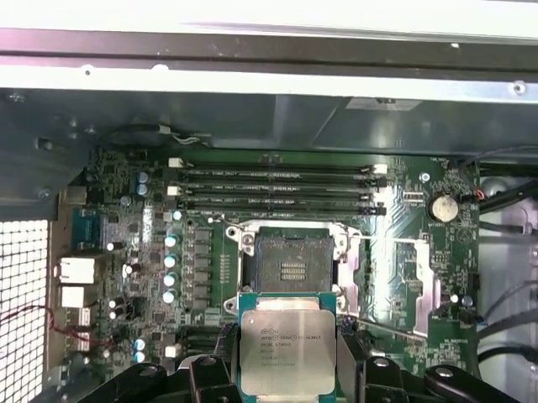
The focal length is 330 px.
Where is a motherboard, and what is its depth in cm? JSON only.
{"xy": [127, 243], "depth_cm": 25.4}
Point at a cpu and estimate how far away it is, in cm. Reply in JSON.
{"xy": [287, 351], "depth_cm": 14.9}
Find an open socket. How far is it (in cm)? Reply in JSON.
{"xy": [293, 265], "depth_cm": 25.2}
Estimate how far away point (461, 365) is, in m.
0.254
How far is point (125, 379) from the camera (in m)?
0.101
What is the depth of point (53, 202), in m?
0.219
